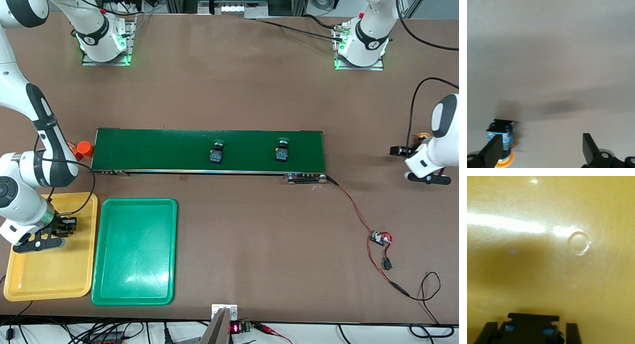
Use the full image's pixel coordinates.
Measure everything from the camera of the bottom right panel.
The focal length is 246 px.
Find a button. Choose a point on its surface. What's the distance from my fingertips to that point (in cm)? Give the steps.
Where the fingertips would meet: at (532, 337), depth ≈ 16.4 cm
Button: at (579, 243), depth ≈ 17.8 cm
Forward = object depth - fingertip depth = 17.8 - 16.4 = 1.4 cm
Right of the fingertips ≈ 3.3 cm
Down from the fingertips ≈ -6.3 cm
Straight-line distance = √(forward² + right² + down²) = √(1.4² + 3.3² + (-6.3)²) = 7.2 cm
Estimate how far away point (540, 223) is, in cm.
17.4
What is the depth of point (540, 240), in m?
0.17
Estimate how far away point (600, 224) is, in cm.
18.0
